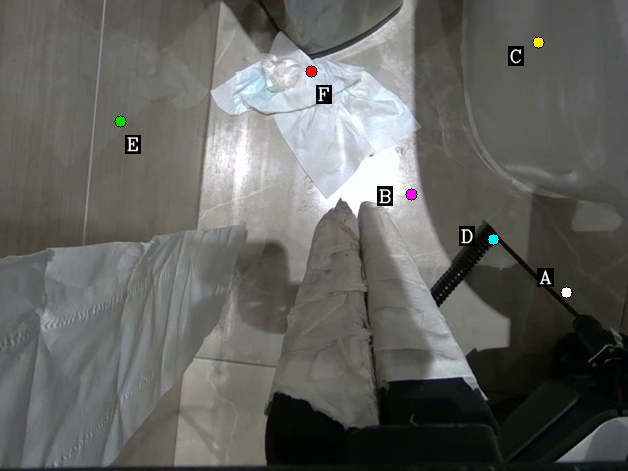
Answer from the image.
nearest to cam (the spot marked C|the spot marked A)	spot marked C
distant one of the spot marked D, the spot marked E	spot marked D
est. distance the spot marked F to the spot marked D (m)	0.346
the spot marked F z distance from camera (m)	0.566
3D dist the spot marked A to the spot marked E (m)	0.610
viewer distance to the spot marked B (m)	0.594
